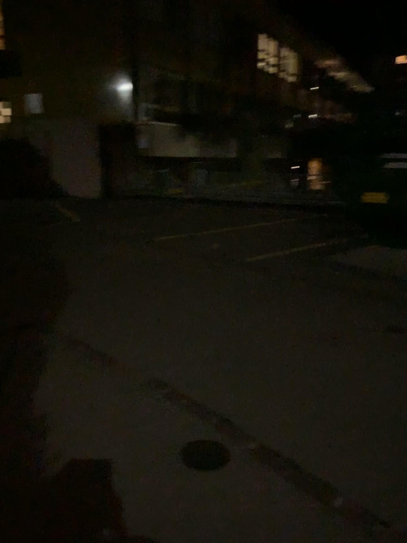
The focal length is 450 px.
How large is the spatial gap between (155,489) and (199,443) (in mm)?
451

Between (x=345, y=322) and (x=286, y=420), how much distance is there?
2.13 m

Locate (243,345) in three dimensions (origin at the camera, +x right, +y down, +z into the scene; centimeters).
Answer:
(36, 71, 398)

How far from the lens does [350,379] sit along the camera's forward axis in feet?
11.1

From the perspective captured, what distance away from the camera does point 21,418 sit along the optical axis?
2742mm

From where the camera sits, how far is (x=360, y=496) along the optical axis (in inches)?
86.1

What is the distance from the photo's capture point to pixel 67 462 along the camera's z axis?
2324 mm

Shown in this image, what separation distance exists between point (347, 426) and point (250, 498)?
0.93 metres

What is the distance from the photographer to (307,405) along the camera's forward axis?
3006 millimetres

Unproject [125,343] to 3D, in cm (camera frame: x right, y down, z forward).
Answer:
(-68, 68, 396)

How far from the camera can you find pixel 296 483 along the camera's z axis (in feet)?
7.42

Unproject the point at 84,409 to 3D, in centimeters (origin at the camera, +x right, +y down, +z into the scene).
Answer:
(-74, 90, 284)

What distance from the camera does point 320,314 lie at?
494 centimetres

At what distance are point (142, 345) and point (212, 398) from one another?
108 centimetres

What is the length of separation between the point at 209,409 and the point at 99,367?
1023 millimetres

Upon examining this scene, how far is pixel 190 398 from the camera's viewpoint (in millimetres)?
3043

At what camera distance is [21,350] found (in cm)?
380
